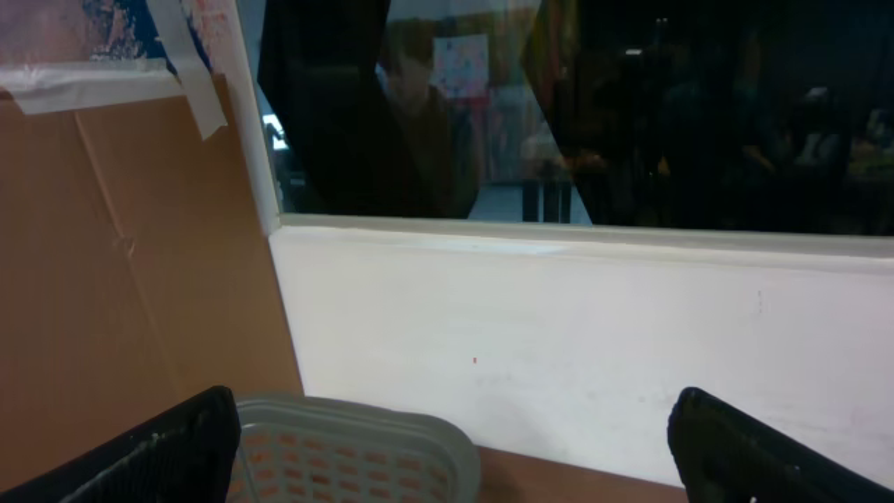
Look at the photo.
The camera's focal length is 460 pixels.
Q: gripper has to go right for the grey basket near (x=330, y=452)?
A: no
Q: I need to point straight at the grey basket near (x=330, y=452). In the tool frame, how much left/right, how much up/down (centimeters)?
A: 12.1 left, 31.0 down
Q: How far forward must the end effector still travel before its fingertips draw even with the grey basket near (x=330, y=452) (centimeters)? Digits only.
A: 25.0
